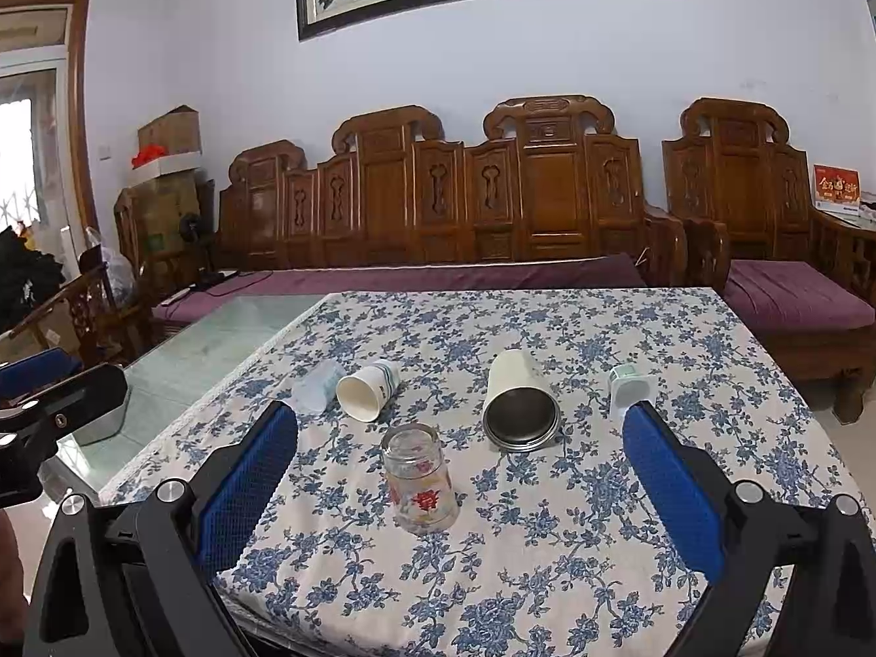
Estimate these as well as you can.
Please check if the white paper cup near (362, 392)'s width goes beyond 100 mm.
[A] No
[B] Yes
[A]

